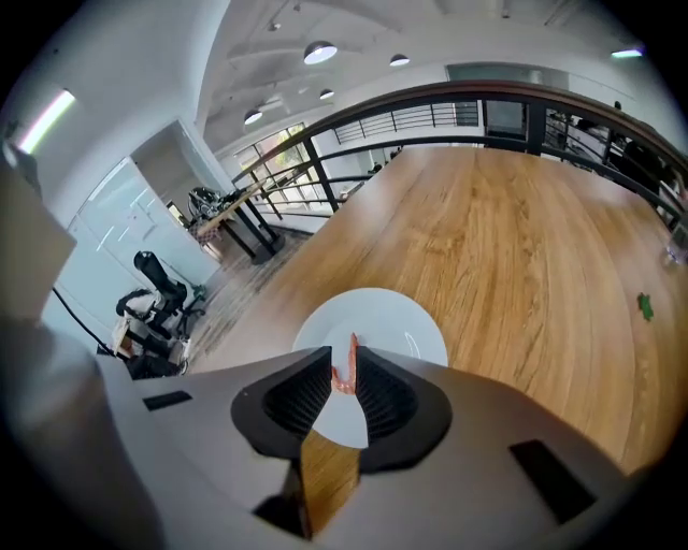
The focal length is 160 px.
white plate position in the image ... 400,321
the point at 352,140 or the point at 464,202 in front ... point at 464,202
